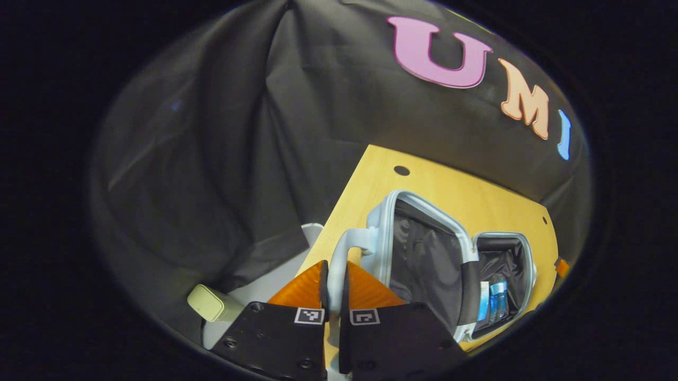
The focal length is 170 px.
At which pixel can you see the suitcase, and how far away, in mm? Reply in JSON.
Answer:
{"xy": [423, 259], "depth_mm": 231}

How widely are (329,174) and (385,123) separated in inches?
13.47

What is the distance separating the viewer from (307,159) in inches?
26.28

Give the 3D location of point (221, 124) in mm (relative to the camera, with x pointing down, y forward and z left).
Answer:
(-220, 354, 326)

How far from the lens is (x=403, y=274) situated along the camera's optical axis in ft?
0.70

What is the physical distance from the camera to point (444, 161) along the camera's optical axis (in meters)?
0.53

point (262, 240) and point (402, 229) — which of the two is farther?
point (262, 240)

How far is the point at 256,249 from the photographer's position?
67.4 cm

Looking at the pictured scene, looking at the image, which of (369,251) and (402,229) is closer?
(369,251)

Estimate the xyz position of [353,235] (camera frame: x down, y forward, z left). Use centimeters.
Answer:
(4.7, 16.6, -1.5)

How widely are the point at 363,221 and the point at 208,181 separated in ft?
1.47

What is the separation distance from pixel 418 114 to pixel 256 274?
0.99 meters

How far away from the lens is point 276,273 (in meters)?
0.70

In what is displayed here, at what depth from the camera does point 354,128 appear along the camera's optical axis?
550 mm

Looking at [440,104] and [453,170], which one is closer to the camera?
[440,104]

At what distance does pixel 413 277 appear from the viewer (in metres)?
0.21

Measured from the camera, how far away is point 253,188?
56.9 cm

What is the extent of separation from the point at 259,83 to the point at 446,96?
578mm
